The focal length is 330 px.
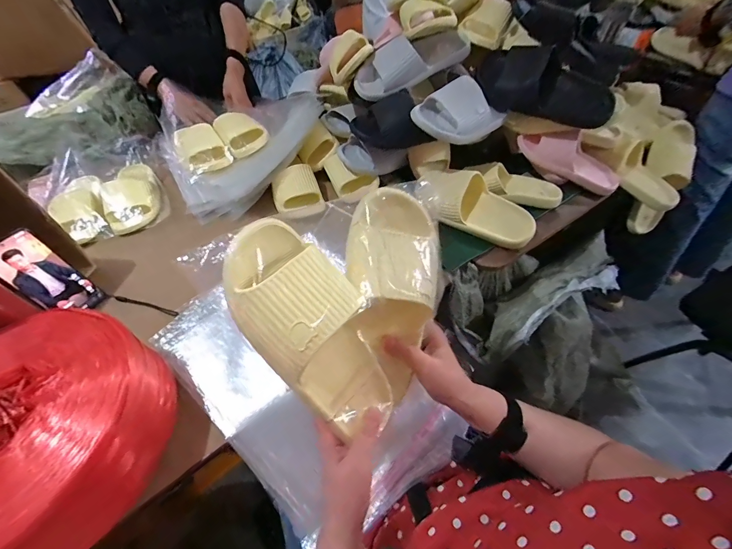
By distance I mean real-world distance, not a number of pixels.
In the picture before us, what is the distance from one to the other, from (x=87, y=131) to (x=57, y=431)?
98.9 centimetres

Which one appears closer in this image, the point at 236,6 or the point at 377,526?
the point at 377,526

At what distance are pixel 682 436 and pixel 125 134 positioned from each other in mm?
2074

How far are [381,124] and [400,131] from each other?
44 millimetres

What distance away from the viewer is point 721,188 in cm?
104.2

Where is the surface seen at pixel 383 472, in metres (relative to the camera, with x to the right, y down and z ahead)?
(0.025, 0.288, 0.473)

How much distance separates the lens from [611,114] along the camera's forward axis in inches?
29.07

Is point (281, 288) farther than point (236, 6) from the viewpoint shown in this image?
No

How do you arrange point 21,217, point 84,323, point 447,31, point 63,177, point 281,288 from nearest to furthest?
point 281,288 → point 84,323 → point 21,217 → point 447,31 → point 63,177

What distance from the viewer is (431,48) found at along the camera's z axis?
0.733 meters

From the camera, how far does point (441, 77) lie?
0.772 metres

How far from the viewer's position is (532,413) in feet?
1.365

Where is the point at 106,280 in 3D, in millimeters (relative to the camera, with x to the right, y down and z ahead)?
(-527, 13, 660)

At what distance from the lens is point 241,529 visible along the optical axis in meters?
0.548

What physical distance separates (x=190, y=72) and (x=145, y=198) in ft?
1.729

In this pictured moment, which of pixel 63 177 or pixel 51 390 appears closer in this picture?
pixel 51 390

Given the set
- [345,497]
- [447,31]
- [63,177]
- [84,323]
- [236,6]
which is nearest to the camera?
[345,497]

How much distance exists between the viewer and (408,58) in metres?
0.649

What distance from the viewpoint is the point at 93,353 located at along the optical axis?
409 millimetres

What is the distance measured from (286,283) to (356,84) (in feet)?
1.953

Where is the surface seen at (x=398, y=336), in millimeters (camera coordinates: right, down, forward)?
(39, 73, 386)

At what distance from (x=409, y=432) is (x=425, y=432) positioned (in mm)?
26

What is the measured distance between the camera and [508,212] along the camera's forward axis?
0.659 metres
